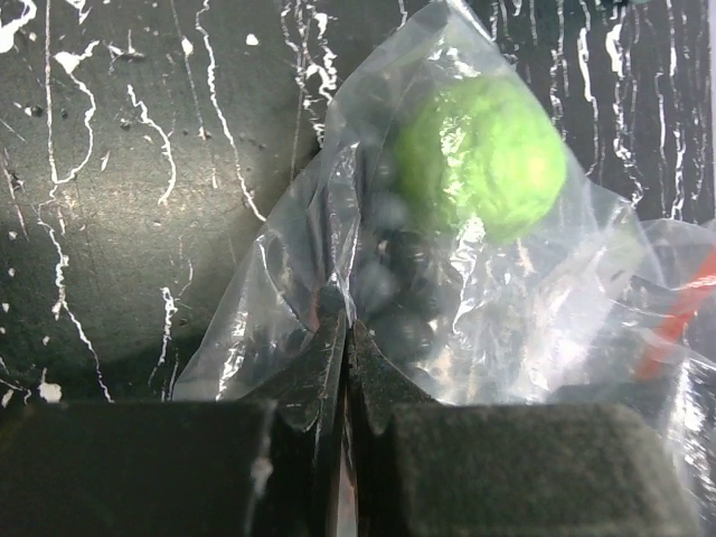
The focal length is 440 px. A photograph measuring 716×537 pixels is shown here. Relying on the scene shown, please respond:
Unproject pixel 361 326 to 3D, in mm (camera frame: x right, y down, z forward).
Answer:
(4, 16, 132)

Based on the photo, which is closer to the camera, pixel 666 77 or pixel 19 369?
pixel 19 369

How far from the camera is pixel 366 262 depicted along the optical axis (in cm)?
19.1

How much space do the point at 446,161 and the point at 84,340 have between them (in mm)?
142

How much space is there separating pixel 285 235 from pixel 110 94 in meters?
0.078

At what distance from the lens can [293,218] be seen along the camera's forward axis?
18.1cm

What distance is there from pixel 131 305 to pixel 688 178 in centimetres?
54.8

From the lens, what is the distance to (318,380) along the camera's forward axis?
90 mm

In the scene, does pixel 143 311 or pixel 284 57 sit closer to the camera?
pixel 143 311

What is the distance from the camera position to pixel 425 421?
33 mm

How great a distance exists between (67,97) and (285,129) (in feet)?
0.254

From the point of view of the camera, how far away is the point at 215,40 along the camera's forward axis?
164 mm

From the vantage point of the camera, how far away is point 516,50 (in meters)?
0.273

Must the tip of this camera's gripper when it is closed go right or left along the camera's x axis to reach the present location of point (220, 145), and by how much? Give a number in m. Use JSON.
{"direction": "left", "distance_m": 0.047}

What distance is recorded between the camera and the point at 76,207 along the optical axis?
14.0 cm

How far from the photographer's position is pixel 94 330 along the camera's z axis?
0.474 feet

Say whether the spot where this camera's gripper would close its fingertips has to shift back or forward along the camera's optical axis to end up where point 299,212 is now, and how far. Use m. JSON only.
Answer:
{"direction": "forward", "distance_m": 0.032}

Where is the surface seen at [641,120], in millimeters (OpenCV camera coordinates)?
(261, -135, 387)

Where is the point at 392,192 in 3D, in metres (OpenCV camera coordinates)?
(0.017, -0.032, 0.181)

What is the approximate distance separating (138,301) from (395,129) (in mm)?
117

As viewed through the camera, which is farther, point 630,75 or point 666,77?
point 666,77

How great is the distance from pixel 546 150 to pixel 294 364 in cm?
13.8

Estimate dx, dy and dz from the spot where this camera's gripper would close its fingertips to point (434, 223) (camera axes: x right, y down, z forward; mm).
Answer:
(36, -38, 29)

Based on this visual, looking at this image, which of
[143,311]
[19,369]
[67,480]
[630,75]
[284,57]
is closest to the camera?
[67,480]

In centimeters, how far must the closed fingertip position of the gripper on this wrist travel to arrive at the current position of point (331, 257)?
3.6

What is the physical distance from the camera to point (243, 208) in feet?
0.568

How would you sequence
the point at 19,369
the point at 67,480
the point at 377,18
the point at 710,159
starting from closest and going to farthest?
the point at 67,480
the point at 19,369
the point at 377,18
the point at 710,159
